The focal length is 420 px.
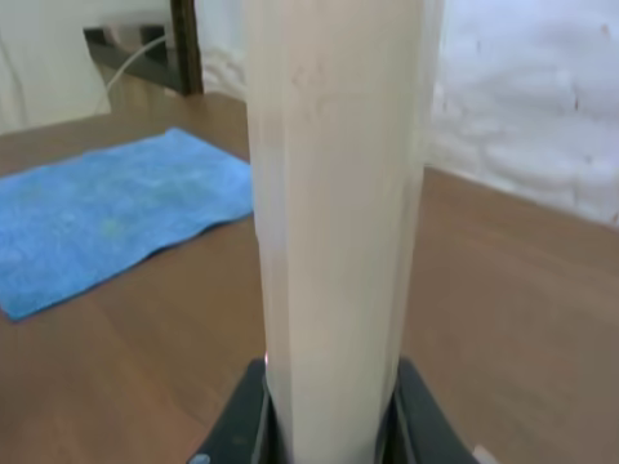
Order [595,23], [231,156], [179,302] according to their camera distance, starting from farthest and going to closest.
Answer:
1. [231,156]
2. [595,23]
3. [179,302]

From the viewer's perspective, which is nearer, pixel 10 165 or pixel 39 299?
pixel 39 299

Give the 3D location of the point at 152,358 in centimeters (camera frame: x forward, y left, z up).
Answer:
(29.6, 10.8, -8.8)

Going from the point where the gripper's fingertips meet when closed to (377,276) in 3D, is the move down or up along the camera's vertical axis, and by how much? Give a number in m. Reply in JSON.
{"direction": "up", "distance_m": 0.025}

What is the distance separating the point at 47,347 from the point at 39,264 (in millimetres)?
112

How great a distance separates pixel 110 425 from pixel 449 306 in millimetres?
249

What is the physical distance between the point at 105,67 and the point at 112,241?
1160mm

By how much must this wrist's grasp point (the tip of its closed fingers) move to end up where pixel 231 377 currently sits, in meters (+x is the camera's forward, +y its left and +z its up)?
(0.182, 0.056, -0.065)

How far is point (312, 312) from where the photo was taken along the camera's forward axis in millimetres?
62

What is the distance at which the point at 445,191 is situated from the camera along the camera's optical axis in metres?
0.49

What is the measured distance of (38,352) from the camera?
0.30 meters

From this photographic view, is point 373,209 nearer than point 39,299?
Yes

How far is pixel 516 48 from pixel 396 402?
1.524ft

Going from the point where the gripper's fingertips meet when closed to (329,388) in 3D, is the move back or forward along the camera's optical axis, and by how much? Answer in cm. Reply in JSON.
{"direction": "back", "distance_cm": 3.1}

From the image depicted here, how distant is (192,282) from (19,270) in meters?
0.16

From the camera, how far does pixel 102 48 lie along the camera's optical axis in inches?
51.61

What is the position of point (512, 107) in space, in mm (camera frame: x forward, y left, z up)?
(455, -224, 137)

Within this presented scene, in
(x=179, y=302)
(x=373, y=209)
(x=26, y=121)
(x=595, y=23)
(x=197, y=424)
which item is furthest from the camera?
(x=26, y=121)

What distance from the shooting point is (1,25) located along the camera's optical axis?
1238 mm

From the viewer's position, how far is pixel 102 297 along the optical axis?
35.3cm

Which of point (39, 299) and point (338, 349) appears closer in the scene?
point (338, 349)

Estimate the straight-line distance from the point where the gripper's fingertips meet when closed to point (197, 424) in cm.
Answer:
18.8

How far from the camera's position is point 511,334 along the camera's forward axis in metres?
0.30

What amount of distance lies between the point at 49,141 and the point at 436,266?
0.61m

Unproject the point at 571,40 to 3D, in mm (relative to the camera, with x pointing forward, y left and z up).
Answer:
(394, -253, 184)

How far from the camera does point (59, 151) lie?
62.5 cm

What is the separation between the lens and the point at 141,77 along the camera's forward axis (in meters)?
1.15
